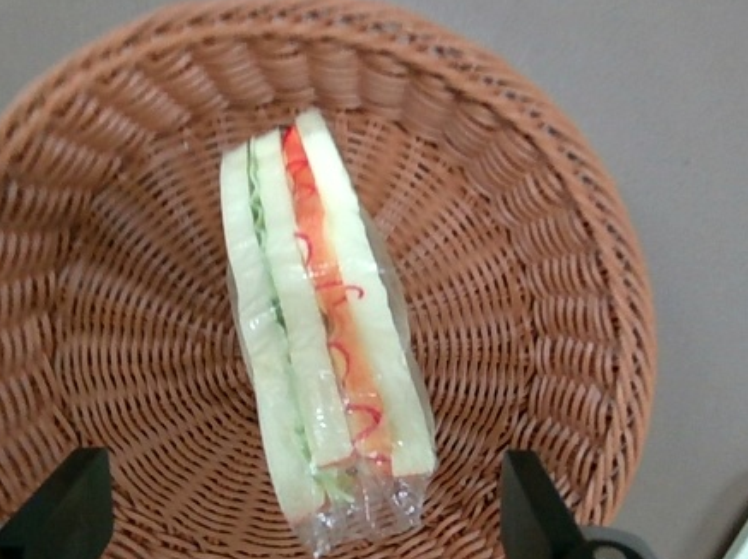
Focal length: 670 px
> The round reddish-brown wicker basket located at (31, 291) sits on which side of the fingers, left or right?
left
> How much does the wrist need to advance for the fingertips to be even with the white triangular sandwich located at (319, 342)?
about 4.8 centimetres
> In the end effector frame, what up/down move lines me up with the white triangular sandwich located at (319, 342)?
up by 1.5 centimetres
